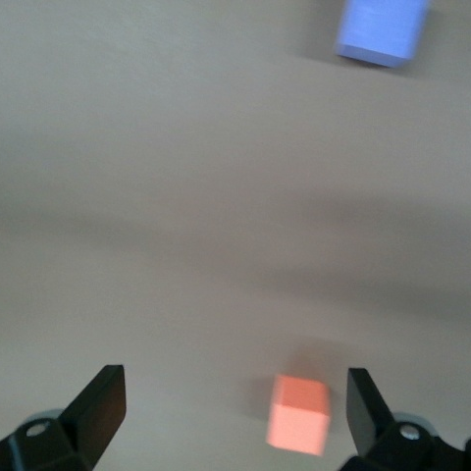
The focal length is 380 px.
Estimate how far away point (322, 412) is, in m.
0.455
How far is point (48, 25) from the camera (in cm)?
39.8
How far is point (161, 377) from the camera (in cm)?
52.5
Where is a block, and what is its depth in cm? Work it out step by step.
Position in the image: (299, 406)
Edge pixels: (294, 450), (305, 379)
Size in pixels = √((305 - 294)² + (450 - 379)²) = 72 px
Physical size ≈ 8.6 cm
Depth = focal length × physical size / size in pixels = 380 × 8.6 / 72 = 45.4 cm
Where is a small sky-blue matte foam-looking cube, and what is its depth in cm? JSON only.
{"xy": [381, 29], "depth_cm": 32.2}
